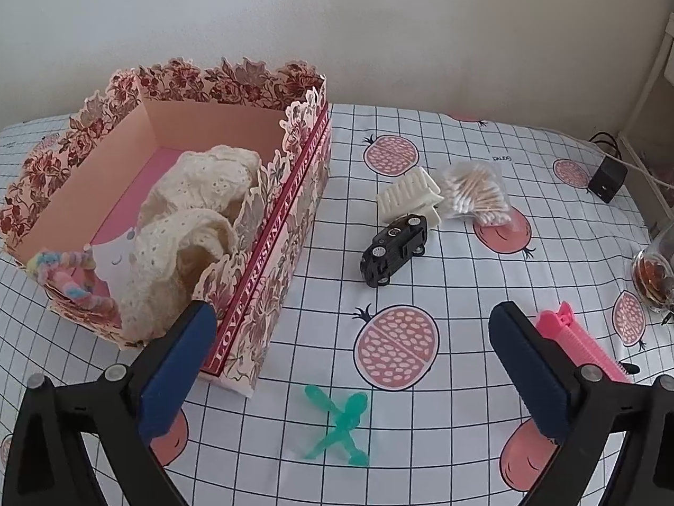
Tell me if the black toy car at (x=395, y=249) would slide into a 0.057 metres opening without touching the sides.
yes
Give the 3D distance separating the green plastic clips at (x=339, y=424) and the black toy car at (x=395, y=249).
13.2 centimetres
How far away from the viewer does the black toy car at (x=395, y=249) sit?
24.1 centimetres
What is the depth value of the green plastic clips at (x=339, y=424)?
17.1 centimetres
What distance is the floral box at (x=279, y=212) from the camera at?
18.3 centimetres
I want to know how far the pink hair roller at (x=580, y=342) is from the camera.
17.8 centimetres
